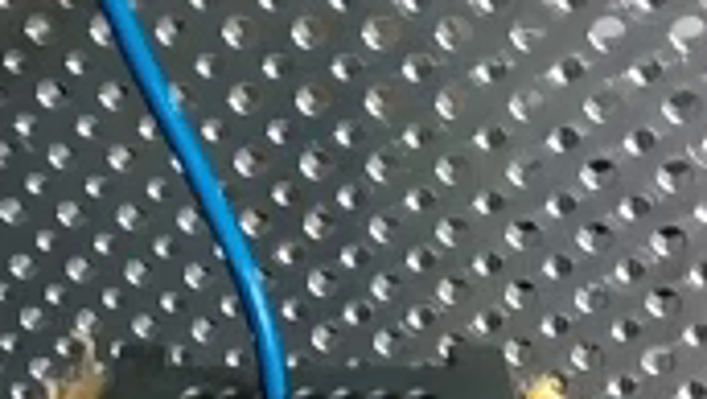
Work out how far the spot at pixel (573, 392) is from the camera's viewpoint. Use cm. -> ~38.0 cm
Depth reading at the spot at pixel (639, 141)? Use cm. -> ~34.4 cm
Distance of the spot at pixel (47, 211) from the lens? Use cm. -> ~38.7 cm
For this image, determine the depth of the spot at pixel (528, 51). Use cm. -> ~33.7 cm
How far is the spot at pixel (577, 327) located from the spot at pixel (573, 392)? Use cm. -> ~2.4 cm
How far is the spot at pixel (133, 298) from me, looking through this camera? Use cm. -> ~39.5 cm
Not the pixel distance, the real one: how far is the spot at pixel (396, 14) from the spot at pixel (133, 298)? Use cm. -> ~12.9 cm
